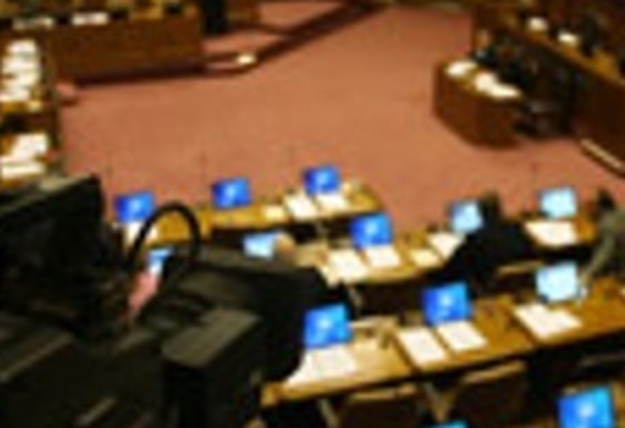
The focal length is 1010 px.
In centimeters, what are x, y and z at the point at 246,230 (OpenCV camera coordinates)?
(-54, 14, 863)

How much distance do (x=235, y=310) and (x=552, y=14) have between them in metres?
15.8

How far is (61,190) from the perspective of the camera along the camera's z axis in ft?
4.59

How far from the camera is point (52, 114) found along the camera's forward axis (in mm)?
12002

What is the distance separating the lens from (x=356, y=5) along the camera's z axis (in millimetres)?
19716

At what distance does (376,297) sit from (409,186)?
3.73 meters

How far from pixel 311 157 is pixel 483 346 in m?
5.82

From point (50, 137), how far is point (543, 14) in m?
8.15

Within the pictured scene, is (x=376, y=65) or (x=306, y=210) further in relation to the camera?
(x=376, y=65)

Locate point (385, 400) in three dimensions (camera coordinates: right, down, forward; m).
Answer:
(0.43, 1.09, 5.88)

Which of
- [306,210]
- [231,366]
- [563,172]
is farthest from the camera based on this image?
[563,172]

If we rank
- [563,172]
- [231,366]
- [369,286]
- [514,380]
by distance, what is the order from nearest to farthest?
[231,366], [514,380], [369,286], [563,172]

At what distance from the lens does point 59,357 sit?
3.89 ft

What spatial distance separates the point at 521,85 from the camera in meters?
12.5

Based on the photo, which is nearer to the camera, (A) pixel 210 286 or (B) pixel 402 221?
(A) pixel 210 286

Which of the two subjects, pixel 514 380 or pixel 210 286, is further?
pixel 514 380

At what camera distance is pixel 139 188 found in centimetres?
1127

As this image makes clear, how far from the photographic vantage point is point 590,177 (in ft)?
37.4

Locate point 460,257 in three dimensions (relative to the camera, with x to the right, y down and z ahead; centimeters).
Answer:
(115, 34, 774)

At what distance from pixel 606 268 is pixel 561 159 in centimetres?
445

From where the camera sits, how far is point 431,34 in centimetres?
1791

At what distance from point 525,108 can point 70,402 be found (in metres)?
11.7

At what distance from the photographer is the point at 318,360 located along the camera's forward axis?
6498 mm
